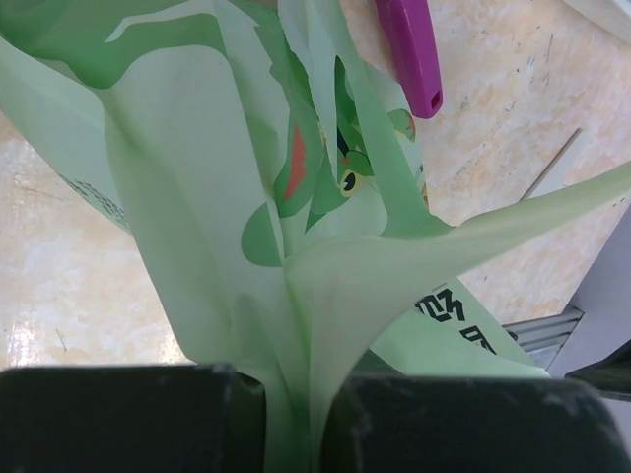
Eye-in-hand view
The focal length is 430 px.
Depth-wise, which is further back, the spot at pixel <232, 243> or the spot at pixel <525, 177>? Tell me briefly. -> The spot at pixel <525, 177>.
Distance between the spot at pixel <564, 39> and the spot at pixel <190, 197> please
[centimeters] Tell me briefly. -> Roughly 40.5 cm in a straight line.
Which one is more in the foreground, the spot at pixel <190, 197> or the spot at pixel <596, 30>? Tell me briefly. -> Going with the spot at pixel <190, 197>.
